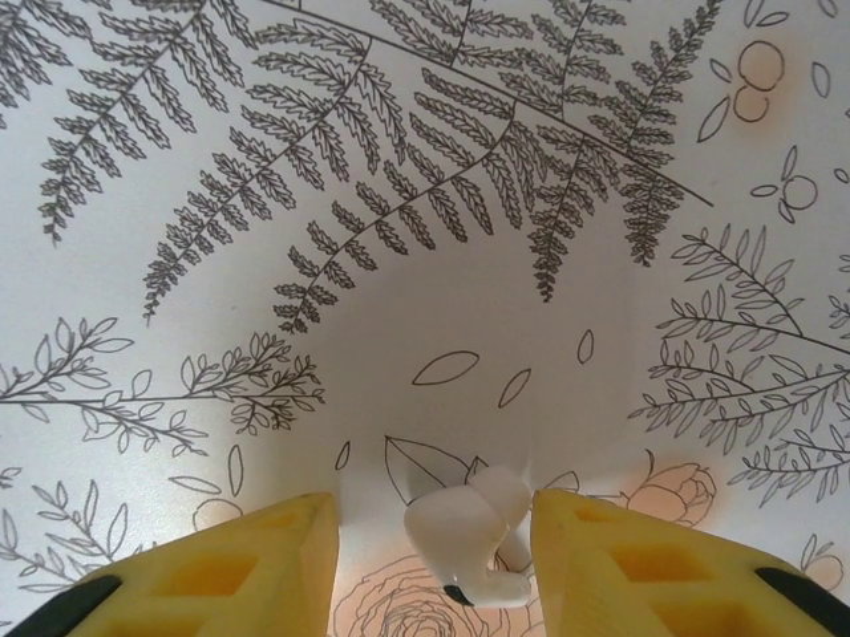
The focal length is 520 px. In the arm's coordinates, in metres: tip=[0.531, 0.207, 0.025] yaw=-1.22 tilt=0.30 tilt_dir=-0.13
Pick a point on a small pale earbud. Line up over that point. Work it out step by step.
Small pale earbud: pixel (456, 524)
Spot straight below the gripper: (435, 515)
Gap right in the picture ≈ 0.004 m
Gap up in the picture ≈ -0.001 m
Picture right, in the arm's axes = (cos(yaw), sin(yaw)) = (cos(-1.22), sin(-1.22)) = (0.344, -0.939)
Picture up, in the arm's axes = (-sin(yaw), cos(yaw)) = (0.939, 0.344)
Move = gap right · picture right + gap up · picture up = 0.004 · (0.344, -0.939) + (-0.001) · (0.939, 0.344) = (0.000, -0.004) m
Goal = tip + move = (0.531, 0.207) + (0.000, -0.004) = (0.531, 0.203) m
Distance to move = √(0.000² + (-0.004)²) = 0.004 m
Lined up already (within 0.02 m)? 0.004 < 0.02, so yes
